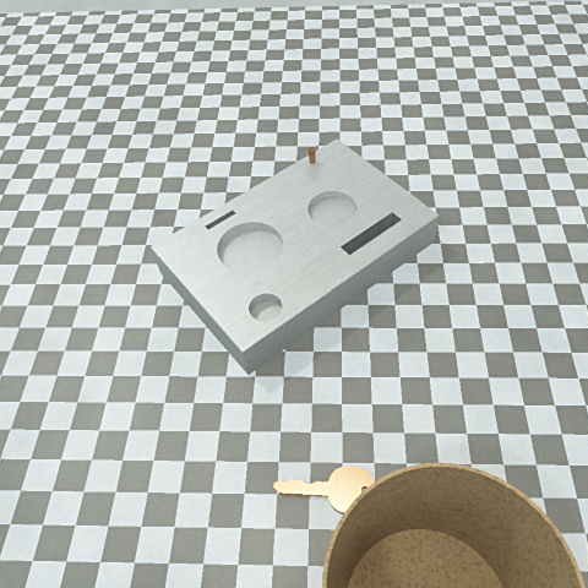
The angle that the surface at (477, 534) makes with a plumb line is 7 degrees.
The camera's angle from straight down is 36 degrees.
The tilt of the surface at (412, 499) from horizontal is 84 degrees.
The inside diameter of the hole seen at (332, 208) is 3.1 cm.
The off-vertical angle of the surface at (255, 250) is 90 degrees.
